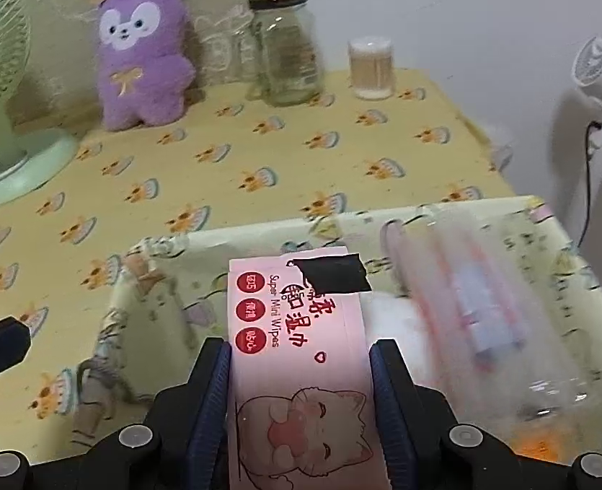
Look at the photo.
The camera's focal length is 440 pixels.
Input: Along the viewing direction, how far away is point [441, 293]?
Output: 15 centimeters
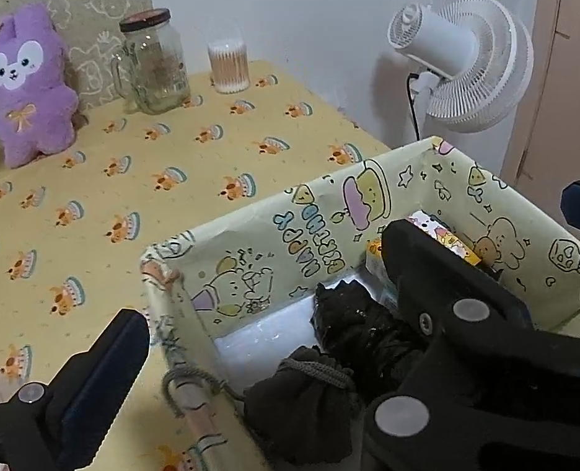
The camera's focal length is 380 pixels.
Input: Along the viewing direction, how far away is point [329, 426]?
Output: 17 centimeters
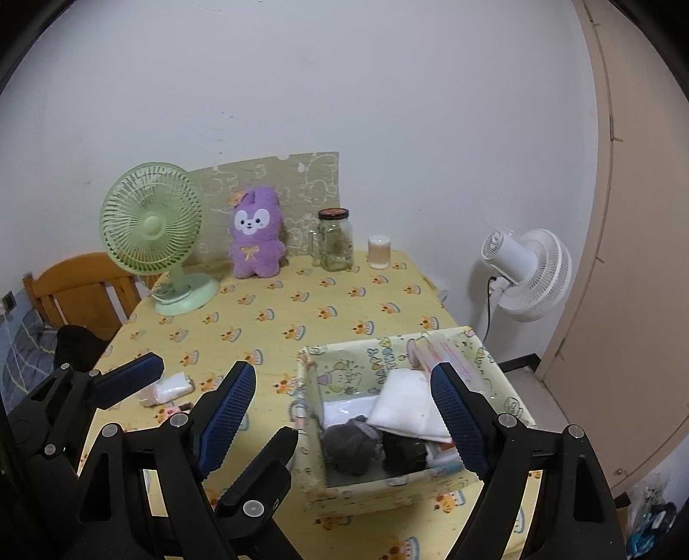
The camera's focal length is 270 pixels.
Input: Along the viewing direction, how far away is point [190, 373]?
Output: 36 centimeters
